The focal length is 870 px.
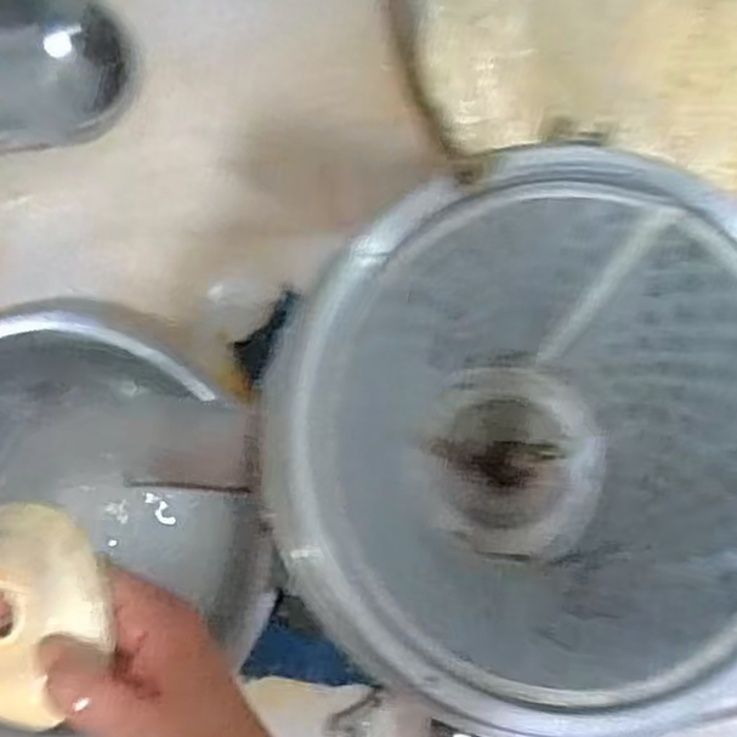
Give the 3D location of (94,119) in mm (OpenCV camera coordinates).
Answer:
(-234, -205, 778)

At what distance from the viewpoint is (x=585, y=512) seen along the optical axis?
435 mm

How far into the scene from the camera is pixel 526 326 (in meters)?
0.422

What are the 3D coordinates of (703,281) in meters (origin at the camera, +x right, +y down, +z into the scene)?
(0.142, -0.034, 0.389)

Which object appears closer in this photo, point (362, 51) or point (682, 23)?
point (682, 23)

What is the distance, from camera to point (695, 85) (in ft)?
2.284

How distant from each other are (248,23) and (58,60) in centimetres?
16.3

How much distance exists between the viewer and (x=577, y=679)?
34.5 centimetres

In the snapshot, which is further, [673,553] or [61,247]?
[61,247]

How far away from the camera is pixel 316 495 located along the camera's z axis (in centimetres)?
32.6

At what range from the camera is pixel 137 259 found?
78.0cm

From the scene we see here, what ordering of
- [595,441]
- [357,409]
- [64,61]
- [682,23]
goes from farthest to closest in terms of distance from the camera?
[64,61] → [682,23] → [595,441] → [357,409]

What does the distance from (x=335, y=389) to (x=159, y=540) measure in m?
0.412

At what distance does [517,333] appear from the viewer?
0.423 m

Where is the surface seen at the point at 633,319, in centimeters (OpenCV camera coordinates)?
(12.1, -2.0, 41.4)

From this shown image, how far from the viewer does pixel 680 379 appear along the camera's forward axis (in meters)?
0.410

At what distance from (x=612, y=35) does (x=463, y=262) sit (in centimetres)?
33.2

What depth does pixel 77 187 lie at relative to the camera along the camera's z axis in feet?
2.539

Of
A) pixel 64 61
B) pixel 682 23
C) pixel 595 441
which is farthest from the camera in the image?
pixel 64 61

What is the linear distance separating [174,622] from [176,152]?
549 mm

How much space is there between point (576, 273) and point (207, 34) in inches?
20.27

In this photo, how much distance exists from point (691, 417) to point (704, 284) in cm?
6.0

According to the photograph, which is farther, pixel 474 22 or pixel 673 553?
pixel 474 22
